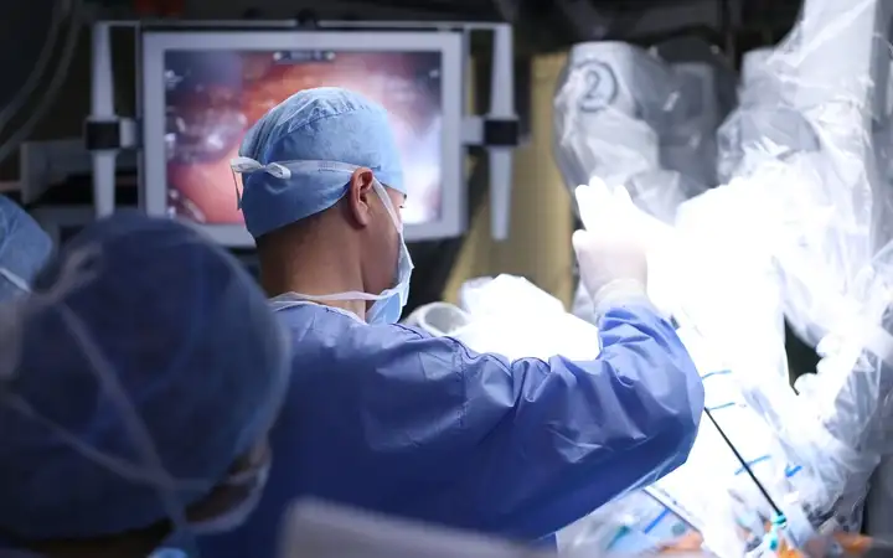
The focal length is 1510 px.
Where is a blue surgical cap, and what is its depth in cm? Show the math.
Location: (315, 141)
Edges: (242, 201), (385, 110)
Span in the image = √((385 − 242)² + (201 − 110)²) = 169 px
Physical span ≈ 20.7 cm
Distance from the camera = focal length × physical span / span in the image = 1510 × 20.7 / 169 = 185.0 cm
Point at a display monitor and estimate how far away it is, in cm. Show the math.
Location: (275, 70)
Edges: (144, 117), (462, 112)
Span in the image = √((462 − 144)² + (117 − 112)²) = 318 px
Physical span ≈ 55.9 cm
Distance from the camera = focal length × physical span / span in the image = 1510 × 55.9 / 318 = 265.4 cm
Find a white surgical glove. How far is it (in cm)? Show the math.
Location: (610, 247)
Edges: (598, 181), (618, 303)
Span in the image = √((618 − 598)² + (303 − 181)²) = 124 px
Physical span ≈ 15.7 cm
Distance from the camera = focal length × physical span / span in the image = 1510 × 15.7 / 124 = 191.2 cm
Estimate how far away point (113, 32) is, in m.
2.719
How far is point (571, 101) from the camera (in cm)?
262.9
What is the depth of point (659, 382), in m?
1.696
